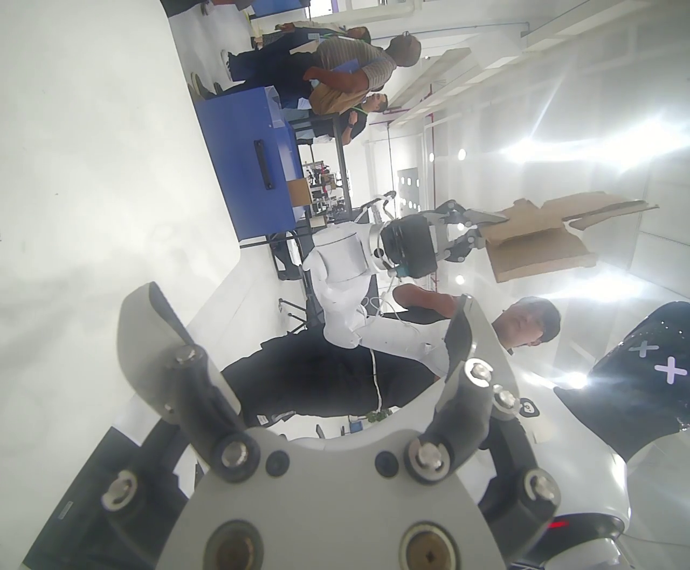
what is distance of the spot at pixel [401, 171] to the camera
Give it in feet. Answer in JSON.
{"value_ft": 22.4}
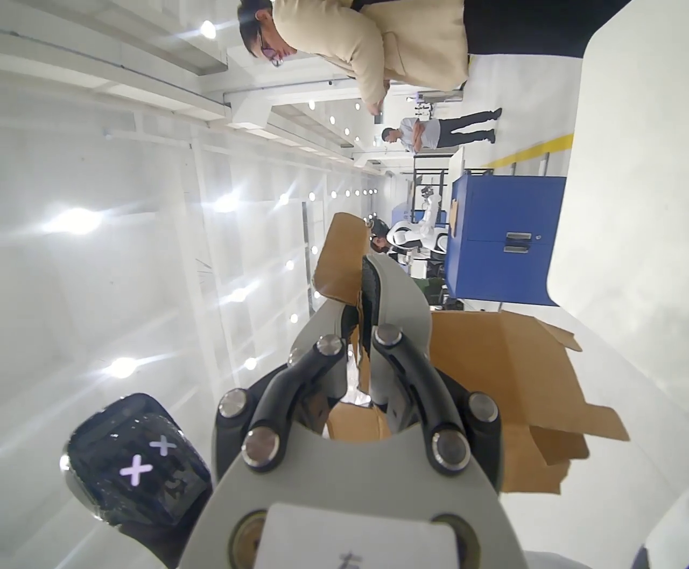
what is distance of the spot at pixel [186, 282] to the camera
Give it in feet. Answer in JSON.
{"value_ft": 11.2}
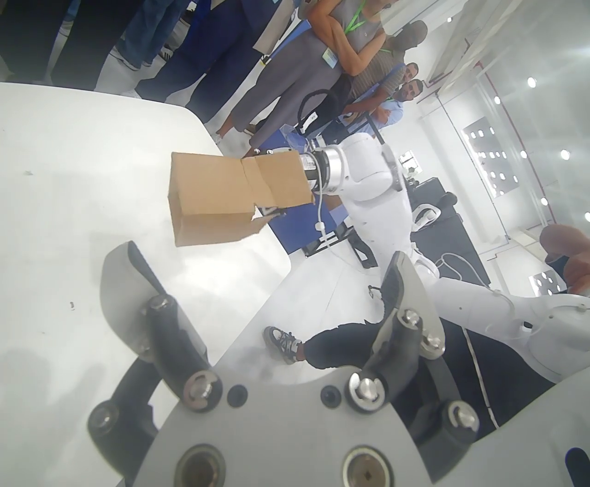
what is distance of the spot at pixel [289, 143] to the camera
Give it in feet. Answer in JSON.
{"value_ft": 2.5}
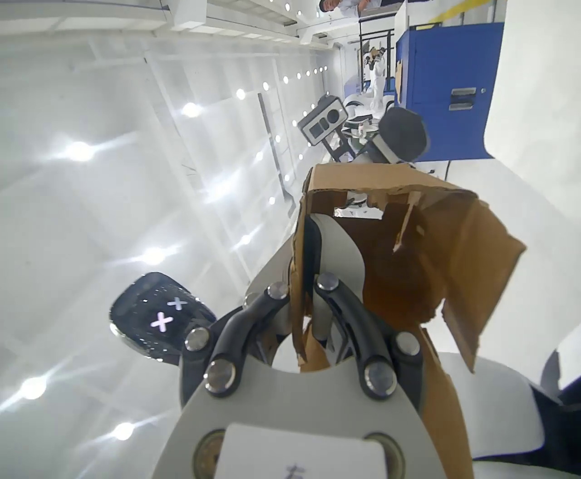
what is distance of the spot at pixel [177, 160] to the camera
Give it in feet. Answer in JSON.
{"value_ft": 11.6}
